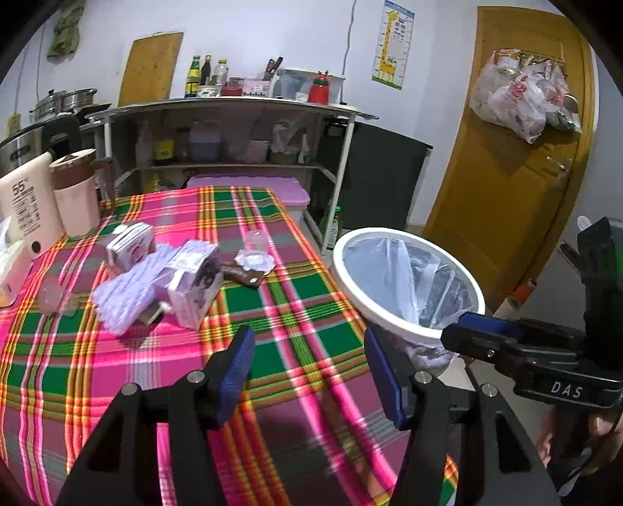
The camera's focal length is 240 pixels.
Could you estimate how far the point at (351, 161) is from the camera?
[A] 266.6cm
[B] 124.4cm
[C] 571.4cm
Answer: [B]
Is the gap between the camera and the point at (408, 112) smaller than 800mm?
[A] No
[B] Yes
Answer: [A]
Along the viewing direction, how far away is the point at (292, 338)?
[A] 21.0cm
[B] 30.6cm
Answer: [A]
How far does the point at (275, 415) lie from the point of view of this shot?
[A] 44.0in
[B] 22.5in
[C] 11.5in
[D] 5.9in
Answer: [D]
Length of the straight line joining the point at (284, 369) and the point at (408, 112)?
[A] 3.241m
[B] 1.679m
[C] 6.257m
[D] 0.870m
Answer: [B]
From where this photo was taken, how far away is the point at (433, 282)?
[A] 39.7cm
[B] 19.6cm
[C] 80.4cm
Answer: [A]
